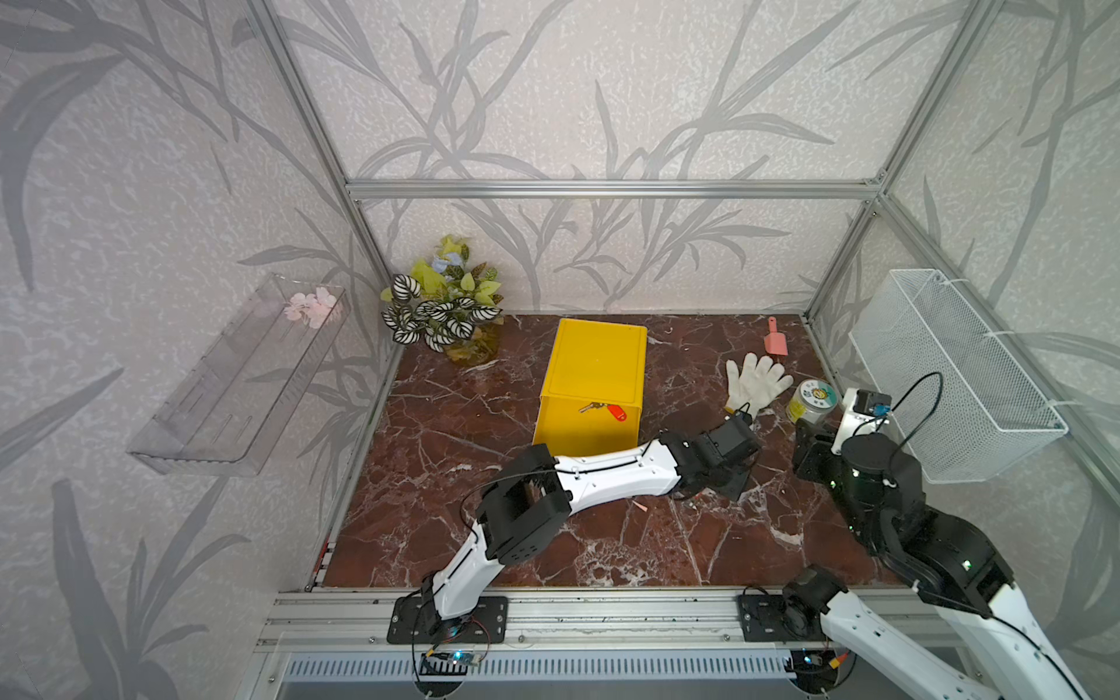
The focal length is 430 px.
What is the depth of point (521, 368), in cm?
111.2
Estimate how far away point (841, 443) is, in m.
0.486
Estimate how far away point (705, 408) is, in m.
1.035
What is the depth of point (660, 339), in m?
1.176
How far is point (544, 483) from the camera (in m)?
0.533
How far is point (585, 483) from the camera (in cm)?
51.1
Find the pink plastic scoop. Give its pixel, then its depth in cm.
(776, 345), 113.2 cm
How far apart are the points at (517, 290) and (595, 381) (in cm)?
51.2
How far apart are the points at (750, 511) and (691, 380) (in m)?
0.336
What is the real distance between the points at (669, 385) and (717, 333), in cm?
23.7
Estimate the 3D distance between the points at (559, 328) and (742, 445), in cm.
43.4
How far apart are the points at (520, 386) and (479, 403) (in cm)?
10.7
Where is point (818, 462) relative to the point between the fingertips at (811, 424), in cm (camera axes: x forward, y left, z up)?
-9.0, 3.7, -3.5
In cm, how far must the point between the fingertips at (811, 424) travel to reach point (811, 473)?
10.6
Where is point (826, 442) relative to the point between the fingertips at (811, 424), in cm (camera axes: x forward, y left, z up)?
-10.1, 3.2, -0.6
